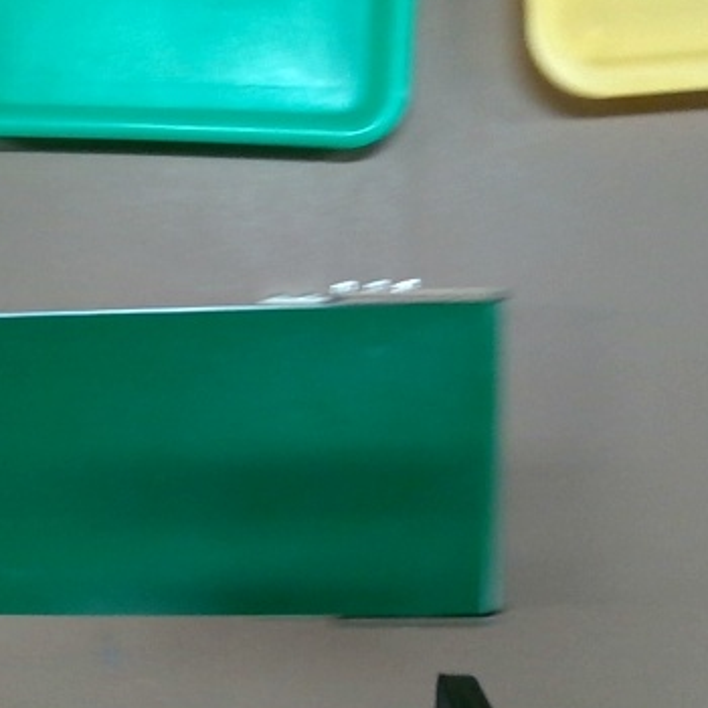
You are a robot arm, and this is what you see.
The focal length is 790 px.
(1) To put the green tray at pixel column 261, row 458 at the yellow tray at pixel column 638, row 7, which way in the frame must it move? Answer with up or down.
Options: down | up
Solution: up
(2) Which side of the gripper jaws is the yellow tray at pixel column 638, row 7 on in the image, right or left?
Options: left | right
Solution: right
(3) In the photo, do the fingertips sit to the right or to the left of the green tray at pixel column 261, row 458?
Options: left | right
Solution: left
